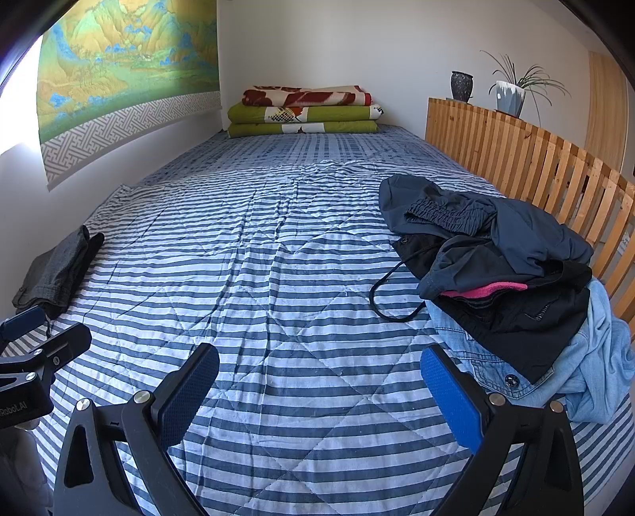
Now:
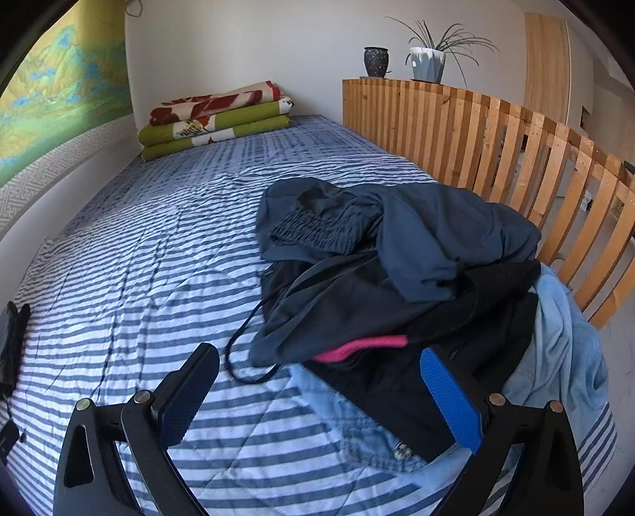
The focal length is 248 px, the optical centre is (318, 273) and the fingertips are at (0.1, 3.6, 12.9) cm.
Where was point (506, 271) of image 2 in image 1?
[574, 262]
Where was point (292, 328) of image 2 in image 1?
[461, 266]
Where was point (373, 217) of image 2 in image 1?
[489, 214]
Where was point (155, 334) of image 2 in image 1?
[290, 274]
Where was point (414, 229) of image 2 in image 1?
[520, 225]
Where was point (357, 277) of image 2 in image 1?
[488, 248]
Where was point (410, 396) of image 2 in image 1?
[520, 334]
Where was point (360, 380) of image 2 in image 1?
[487, 320]
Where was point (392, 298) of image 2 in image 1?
[507, 267]
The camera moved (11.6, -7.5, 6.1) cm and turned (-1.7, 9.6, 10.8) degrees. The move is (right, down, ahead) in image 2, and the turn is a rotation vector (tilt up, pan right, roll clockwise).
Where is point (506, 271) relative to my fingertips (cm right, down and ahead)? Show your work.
Same point in image 1: (574, 262)
Lens distortion: too large to triangulate
Depth ~ 17.0 cm
Right of the camera ~ 16.4 cm
Down from the camera ~ -0.2 cm
From the fingertips = (right, down, depth) - fingertips = (16.4, -0.2, 17.0) - (0.1, 3.6, 12.9) = (16.3, -3.8, 4.1) cm
Between the fingers? no
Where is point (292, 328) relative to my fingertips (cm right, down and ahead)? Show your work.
Same point in image 1: (461, 266)
Lens distortion: too large to triangulate
Depth ~ 17.1 cm
Right of the camera = (x - centre x) * depth / focal length = (292 - 318) * 17.1 / 248 = -1.8 cm
Down from the camera = (y - centre y) * depth / focal length = (328 - 273) * 17.1 / 248 = 3.8 cm
From the fingertips = (right, down, depth) - fingertips = (-1.8, 3.8, 17.1) - (0.1, 3.6, 12.9) = (-1.9, 0.2, 4.2) cm
Between the fingers? no
